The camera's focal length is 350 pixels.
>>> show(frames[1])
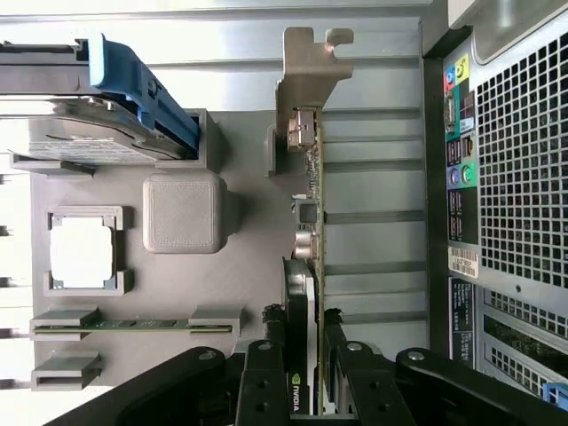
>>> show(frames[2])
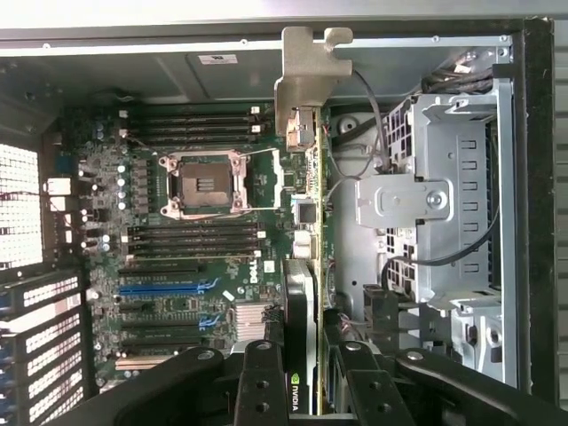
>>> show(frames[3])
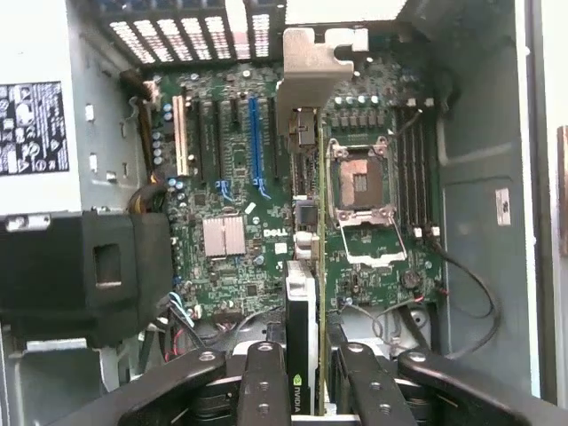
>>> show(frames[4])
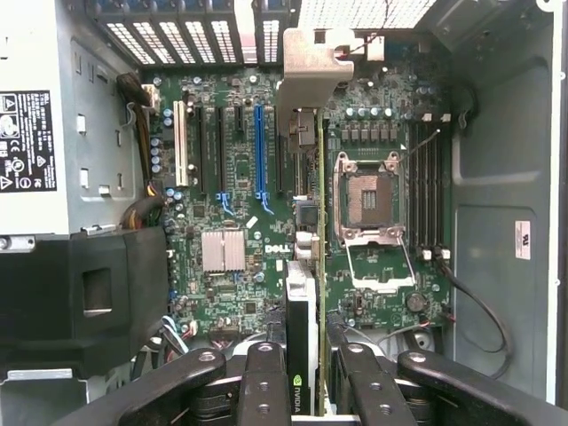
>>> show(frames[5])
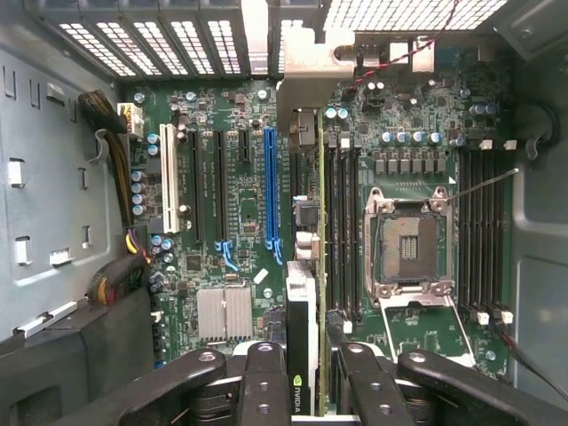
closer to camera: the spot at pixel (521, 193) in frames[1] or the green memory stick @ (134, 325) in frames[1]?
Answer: the spot at pixel (521, 193) in frames[1]
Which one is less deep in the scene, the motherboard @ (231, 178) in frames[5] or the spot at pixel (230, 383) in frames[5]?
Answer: the spot at pixel (230, 383) in frames[5]
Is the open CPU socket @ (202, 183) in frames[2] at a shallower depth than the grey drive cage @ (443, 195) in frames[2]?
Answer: no
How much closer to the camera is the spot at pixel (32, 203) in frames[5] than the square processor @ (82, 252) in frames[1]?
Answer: 0.066 metres
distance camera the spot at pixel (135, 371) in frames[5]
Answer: 0.237 metres
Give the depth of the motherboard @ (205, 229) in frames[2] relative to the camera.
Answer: 0.393 metres
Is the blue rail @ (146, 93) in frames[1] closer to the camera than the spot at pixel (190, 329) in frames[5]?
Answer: yes
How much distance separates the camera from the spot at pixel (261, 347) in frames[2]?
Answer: 0.109 metres
